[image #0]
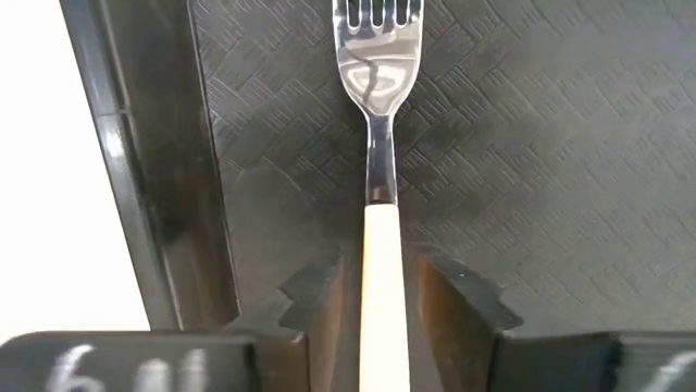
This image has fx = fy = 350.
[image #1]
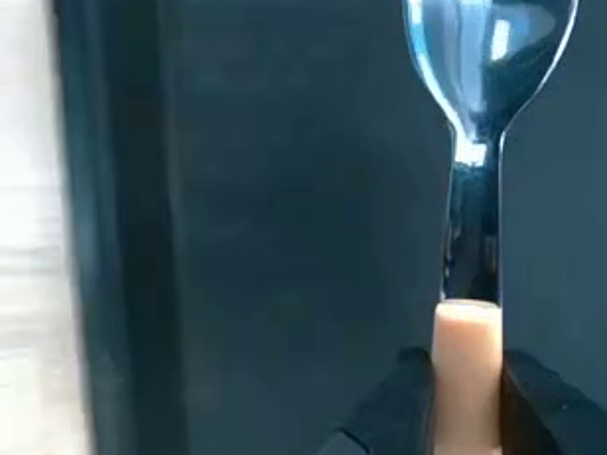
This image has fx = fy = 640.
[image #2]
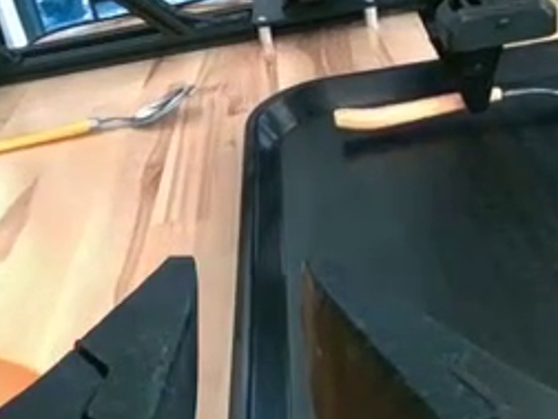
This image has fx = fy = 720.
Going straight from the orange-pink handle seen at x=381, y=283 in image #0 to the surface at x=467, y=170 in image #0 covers 4.4 cm.
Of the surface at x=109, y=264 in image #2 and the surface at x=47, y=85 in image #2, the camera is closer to the surface at x=109, y=264 in image #2.
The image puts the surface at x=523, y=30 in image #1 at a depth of 9.6 cm.
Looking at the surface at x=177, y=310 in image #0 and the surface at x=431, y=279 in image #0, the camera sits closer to the surface at x=431, y=279 in image #0.
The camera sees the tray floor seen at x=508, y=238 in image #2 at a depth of 39.9 cm.
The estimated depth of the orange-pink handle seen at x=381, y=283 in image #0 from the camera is 9.9 cm.
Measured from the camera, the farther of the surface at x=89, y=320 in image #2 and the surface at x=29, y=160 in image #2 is the surface at x=29, y=160 in image #2.
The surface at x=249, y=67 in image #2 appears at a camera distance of 68.9 cm.
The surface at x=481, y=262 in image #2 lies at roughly 38.4 cm from the camera.
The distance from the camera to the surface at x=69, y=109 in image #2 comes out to 67.8 cm.
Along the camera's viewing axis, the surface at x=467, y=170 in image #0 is 10.9 cm out.
